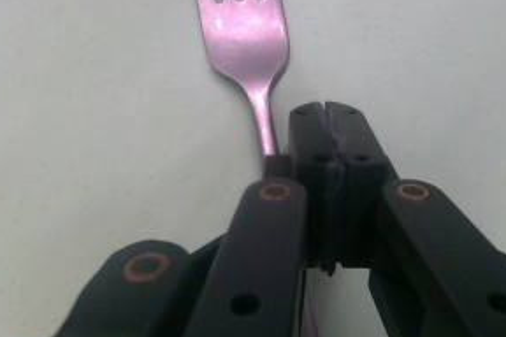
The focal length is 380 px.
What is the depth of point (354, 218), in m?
0.085
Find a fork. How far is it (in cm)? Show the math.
Position in the image: (243, 23)
Edges: (210, 61), (287, 50)
Span in the image = √((287 − 210)² + (61 − 50)²) = 78 px
Real span ≈ 2.2 cm
Depth = focal length × real span / span in the image = 380 × 2.2 / 78 = 10.7 cm
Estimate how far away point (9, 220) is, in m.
0.099
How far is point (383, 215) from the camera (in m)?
0.077
